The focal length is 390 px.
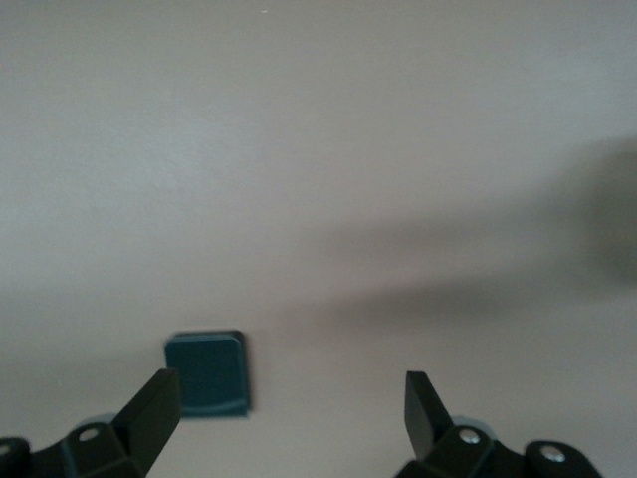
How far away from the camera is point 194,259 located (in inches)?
14.15

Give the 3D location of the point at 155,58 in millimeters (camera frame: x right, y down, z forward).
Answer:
(-145, -159, 334)

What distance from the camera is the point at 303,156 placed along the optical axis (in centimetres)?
34.3

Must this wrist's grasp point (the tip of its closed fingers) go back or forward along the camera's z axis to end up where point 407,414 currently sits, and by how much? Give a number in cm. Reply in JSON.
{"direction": "back", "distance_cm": 2.0}

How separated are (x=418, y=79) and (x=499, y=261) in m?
0.179

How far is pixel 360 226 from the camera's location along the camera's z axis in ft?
1.152

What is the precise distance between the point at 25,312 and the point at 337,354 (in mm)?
306

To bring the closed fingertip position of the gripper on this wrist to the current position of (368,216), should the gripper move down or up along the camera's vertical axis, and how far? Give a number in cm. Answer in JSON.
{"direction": "up", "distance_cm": 8.1}

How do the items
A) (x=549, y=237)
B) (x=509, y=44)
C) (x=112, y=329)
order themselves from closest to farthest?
1. (x=509, y=44)
2. (x=549, y=237)
3. (x=112, y=329)

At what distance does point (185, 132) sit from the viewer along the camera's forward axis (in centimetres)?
34.3

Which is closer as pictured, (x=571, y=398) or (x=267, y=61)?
(x=267, y=61)

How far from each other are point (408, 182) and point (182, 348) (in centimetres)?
25.7

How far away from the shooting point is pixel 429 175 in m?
0.343

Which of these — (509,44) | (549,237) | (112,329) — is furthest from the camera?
(112,329)

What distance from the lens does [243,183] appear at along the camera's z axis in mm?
348

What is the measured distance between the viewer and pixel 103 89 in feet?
1.112

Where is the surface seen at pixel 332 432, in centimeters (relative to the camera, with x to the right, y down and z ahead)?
(1.2, 19.1, 38.1)

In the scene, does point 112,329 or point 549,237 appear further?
point 112,329

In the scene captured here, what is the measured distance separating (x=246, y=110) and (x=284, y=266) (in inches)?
5.66

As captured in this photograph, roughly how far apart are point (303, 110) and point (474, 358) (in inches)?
11.06

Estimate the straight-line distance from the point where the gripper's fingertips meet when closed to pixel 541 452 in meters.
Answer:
0.095

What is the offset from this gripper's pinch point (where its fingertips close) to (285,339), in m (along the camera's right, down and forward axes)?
(-0.024, 0.034, 0.205)

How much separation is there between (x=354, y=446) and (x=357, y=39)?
382mm

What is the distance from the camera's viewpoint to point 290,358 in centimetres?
37.1

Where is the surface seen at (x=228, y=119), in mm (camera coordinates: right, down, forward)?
(-82, -108, 340)

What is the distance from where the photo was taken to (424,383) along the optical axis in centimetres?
13.5

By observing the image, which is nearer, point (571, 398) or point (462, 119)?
point (462, 119)
